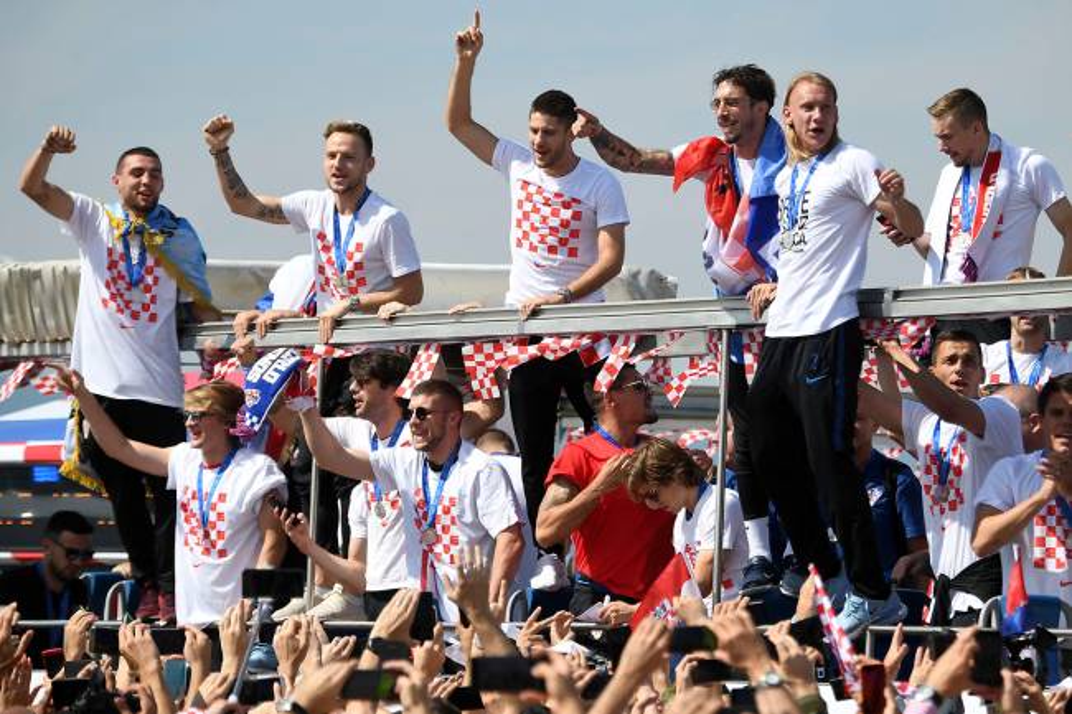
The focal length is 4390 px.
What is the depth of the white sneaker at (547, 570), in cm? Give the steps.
Edge pixels: (529, 581), (569, 581)
True span parallel to the image plane: about 17.5 cm
Span in the image = 569 - 529 = 40 px
Distance = focal length * true span / span in the image = 4390 * 17.5 / 40 = 1920.6 cm
